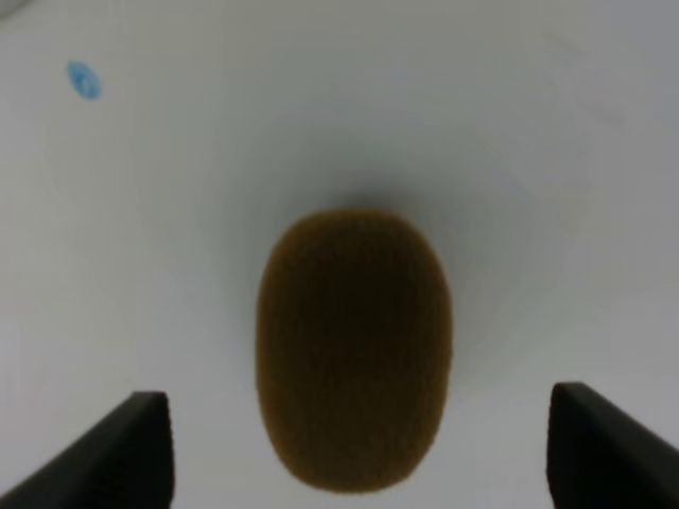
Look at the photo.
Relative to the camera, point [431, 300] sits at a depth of 6.9 in.
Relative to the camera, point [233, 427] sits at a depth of 8.6 in.
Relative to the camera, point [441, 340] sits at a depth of 7.0 in.
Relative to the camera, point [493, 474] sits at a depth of 8.9 in.
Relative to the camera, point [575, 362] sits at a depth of 8.6 in.
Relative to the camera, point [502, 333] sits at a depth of 8.4 in.
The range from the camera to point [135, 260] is 8.0 in.
